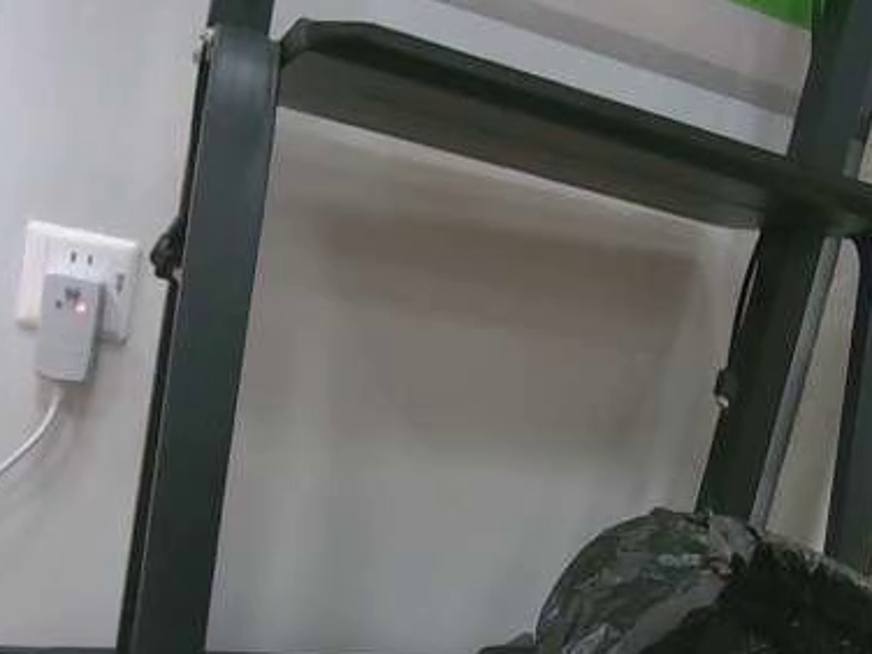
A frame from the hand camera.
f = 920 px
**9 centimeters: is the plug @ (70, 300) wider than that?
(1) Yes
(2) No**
2

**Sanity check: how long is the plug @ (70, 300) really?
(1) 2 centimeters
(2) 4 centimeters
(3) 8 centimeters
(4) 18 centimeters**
3

